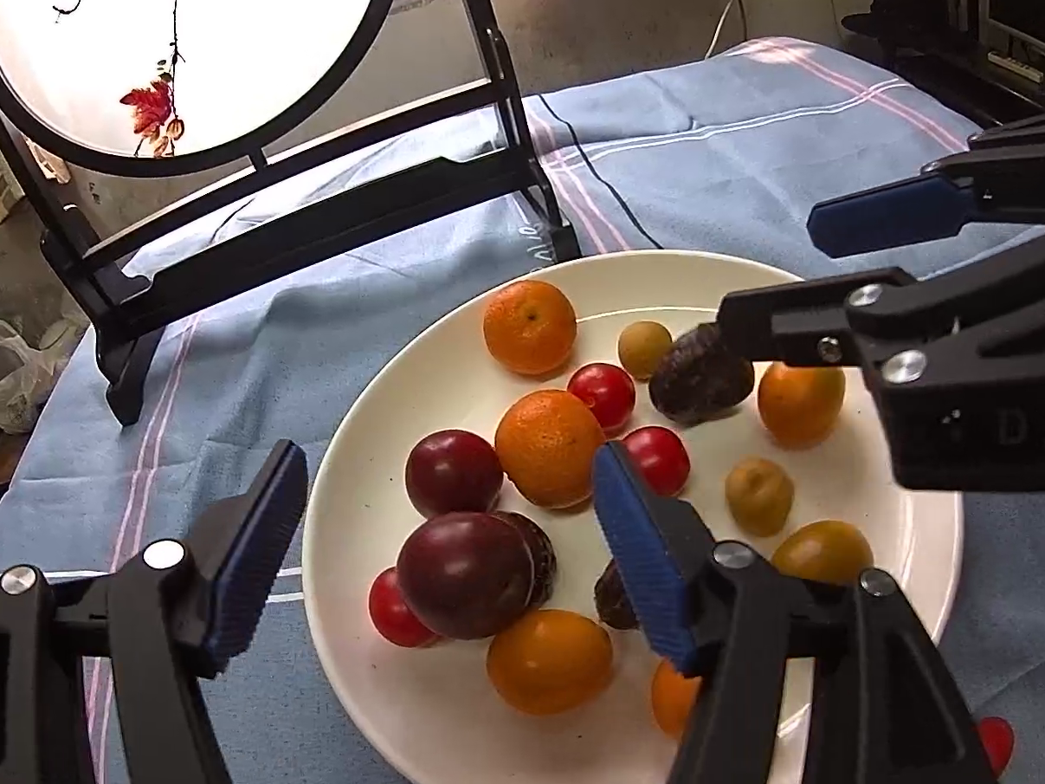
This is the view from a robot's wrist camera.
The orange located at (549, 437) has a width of 3.8 centimeters.
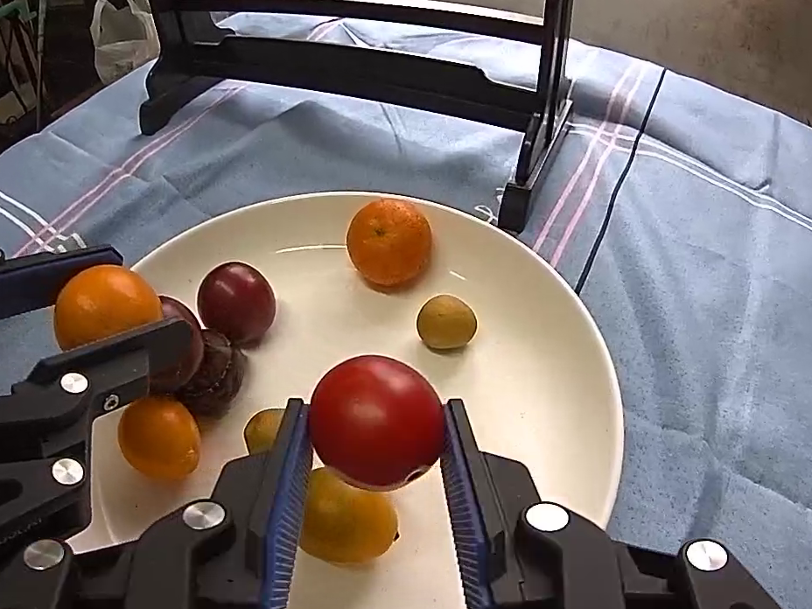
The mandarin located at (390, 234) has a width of 4.4 centimeters.
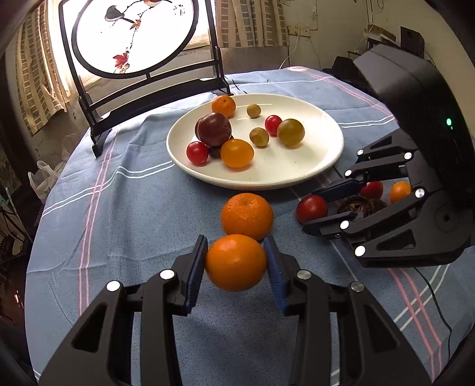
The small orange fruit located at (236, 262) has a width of 3.5 centimeters.
